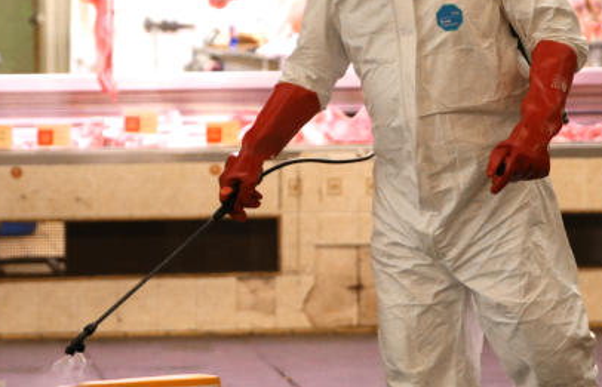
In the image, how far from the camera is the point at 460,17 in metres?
4.95

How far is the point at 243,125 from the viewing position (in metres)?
8.78

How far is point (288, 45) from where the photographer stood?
31.0ft

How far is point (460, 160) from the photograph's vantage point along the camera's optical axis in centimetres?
495

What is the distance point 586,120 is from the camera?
9.09 m

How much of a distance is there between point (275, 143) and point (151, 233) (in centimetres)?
324

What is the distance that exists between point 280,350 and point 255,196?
295 centimetres

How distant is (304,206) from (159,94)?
104 cm

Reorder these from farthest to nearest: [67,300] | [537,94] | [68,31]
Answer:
1. [68,31]
2. [67,300]
3. [537,94]

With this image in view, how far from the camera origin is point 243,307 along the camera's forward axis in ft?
27.6

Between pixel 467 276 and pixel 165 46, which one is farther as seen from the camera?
pixel 165 46

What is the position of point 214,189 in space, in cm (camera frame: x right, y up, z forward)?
(-39, 2, 836)

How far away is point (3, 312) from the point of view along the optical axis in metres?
8.30

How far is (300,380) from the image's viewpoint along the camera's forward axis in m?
7.41

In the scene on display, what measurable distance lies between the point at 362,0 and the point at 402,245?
27.0 inches

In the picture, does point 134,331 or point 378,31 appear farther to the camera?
point 134,331

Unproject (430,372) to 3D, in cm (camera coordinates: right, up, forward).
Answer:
(35, -48, 494)

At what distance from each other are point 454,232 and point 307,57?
69 centimetres

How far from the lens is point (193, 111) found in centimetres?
895

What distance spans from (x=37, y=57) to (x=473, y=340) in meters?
4.95

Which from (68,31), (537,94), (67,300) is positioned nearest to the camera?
(537,94)

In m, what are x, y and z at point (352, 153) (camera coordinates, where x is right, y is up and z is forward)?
(0.24, 0.19, 8.64)

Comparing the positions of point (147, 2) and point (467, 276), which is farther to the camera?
point (147, 2)
